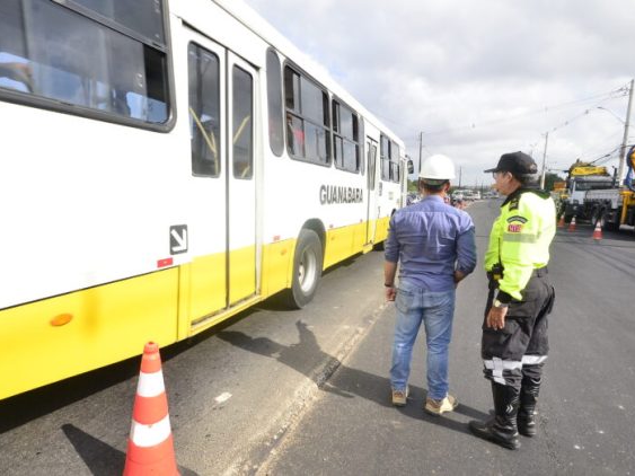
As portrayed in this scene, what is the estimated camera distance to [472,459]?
2.81m

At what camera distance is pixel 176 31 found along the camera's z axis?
3.04 meters

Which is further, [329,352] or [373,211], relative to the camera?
[373,211]

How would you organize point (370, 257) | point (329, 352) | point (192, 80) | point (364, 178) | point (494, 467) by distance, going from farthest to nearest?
point (370, 257) > point (364, 178) > point (329, 352) > point (192, 80) > point (494, 467)

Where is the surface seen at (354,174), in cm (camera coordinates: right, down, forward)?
(65, -114, 784)

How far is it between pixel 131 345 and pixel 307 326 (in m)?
2.57

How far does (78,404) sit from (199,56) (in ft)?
9.28

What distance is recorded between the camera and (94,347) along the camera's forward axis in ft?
8.38

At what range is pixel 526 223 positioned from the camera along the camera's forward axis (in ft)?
8.78

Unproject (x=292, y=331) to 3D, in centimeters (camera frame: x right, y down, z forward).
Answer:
(-29, 106, 491)

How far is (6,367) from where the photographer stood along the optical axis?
210 centimetres

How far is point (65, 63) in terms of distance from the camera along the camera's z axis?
2319 mm

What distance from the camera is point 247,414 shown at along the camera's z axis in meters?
3.07

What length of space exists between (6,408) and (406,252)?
310 centimetres

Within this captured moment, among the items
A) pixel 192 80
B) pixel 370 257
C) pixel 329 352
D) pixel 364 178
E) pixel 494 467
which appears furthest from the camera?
pixel 370 257

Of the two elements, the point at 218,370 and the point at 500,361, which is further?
the point at 218,370

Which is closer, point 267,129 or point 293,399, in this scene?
point 293,399

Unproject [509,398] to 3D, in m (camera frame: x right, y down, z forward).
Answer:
(1.24, 1.04, 2.95)

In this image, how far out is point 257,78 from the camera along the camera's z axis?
4332 millimetres

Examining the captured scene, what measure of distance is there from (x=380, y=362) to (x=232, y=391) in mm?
1516

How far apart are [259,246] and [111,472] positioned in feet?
8.19

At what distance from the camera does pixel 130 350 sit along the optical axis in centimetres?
281

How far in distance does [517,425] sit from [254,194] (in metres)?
2.92
